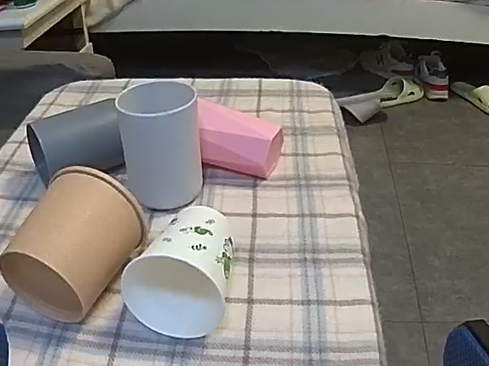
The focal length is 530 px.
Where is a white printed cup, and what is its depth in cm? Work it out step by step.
Position in the image: (181, 272)
Edges: (129, 263), (227, 278)
Size in the image = √((227 - 129)² + (278 - 263)²) = 99 px
Actual size ≈ 6.5 cm
Depth = focal length · actual size / size in the image = 530 · 6.5 / 99 = 34.8 cm
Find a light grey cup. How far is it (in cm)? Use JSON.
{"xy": [158, 145], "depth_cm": 43.9}
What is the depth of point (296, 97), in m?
0.67
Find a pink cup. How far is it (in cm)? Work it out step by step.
Position in the image: (238, 136)
Edges: (228, 171), (243, 111)
Size in the image = √((243 - 228)² + (171 - 111)²) = 62 px
Actual size ≈ 6.0 cm
Depth = focal length · actual size / size in the image = 530 · 6.0 / 62 = 51.3 cm
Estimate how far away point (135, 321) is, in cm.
36.8
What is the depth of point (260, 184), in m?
0.51
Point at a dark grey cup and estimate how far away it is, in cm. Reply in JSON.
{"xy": [75, 136], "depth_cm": 49.2}
